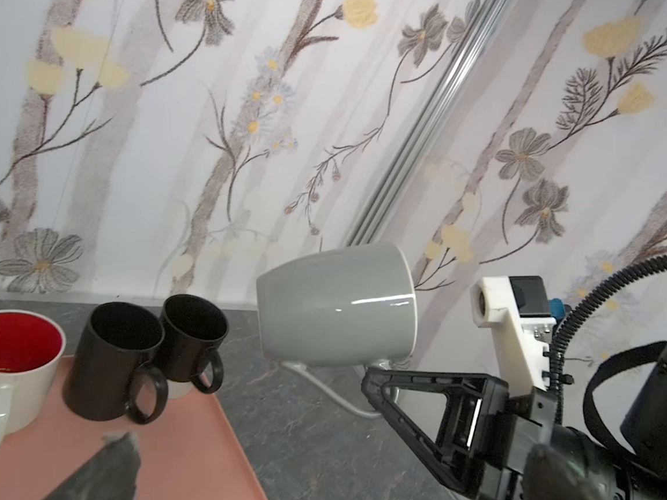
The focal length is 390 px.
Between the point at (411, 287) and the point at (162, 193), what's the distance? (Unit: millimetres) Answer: 501
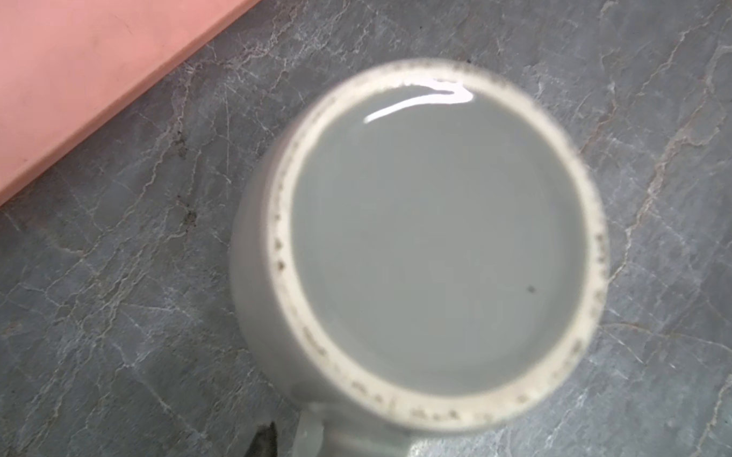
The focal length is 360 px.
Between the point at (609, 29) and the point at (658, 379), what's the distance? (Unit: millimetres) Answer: 162
